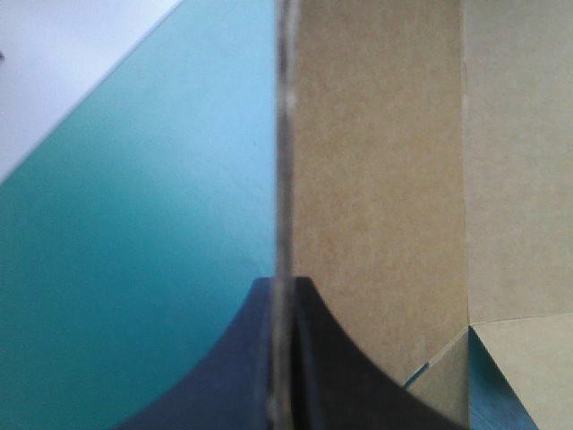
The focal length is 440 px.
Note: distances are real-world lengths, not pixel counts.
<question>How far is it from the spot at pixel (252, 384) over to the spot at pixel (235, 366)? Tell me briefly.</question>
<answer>I'd say 0.3 inches.</answer>
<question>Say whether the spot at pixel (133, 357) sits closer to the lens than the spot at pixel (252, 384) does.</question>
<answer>no</answer>
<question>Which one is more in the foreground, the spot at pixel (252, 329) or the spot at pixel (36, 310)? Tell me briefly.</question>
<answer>The spot at pixel (252, 329) is the nearer one.</answer>
